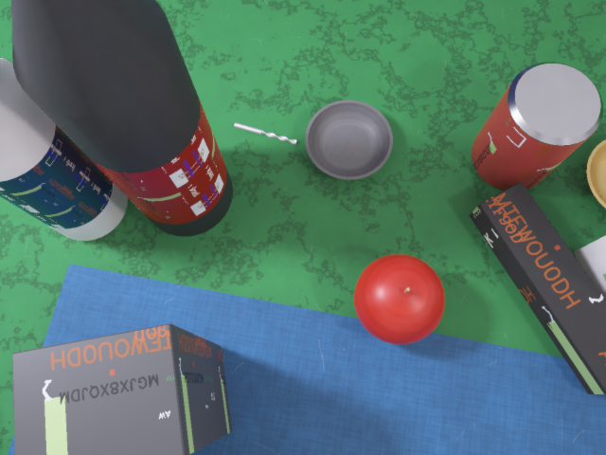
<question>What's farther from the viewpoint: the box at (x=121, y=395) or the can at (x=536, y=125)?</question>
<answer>can</answer>
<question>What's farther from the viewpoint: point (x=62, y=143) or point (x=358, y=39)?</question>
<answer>point (x=358, y=39)</answer>
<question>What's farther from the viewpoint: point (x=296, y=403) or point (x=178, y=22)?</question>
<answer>point (x=178, y=22)</answer>
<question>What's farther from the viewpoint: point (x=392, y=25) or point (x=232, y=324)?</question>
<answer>point (x=392, y=25)</answer>
